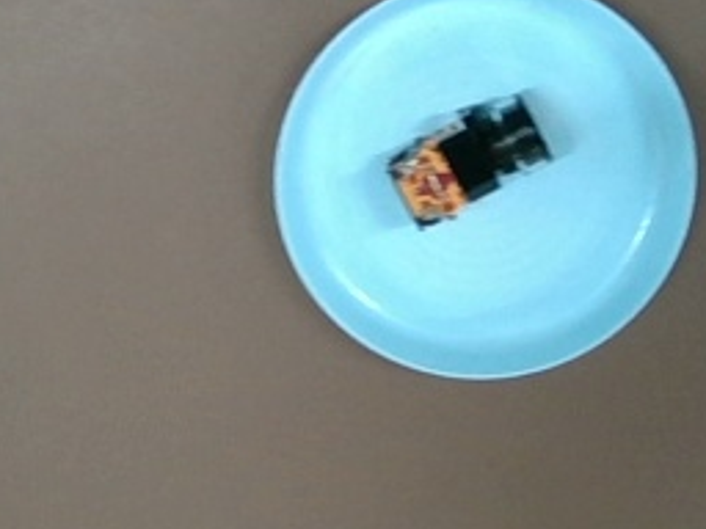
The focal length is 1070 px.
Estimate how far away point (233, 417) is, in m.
0.54
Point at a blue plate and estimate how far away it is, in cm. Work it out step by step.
Position in the image: (492, 293)
Edges: (338, 324), (632, 30)
Span in the image = √((632 − 338)² + (324 − 30)²) = 416 px
Physical span ≈ 18.6 cm
Depth = focal length × physical span ÷ span in the image = 1070 × 18.6 ÷ 416 = 47.8 cm
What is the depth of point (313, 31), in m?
0.49
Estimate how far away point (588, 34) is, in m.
0.47
